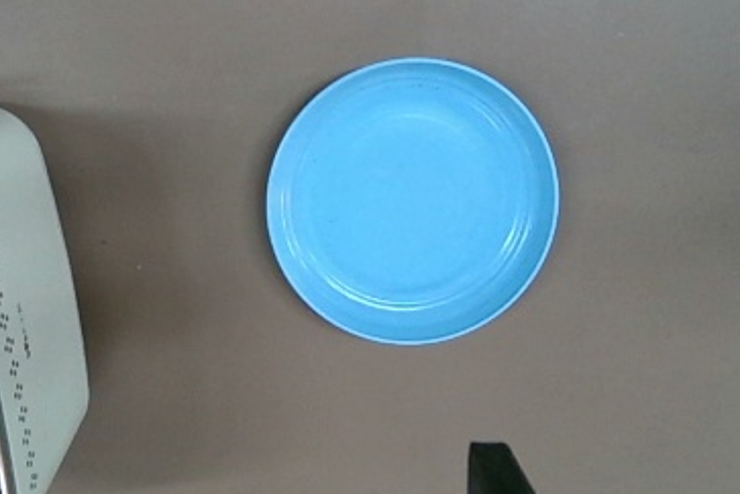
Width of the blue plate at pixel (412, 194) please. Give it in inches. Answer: 7.8 inches
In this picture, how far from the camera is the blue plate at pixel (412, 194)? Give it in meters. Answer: 0.549 meters
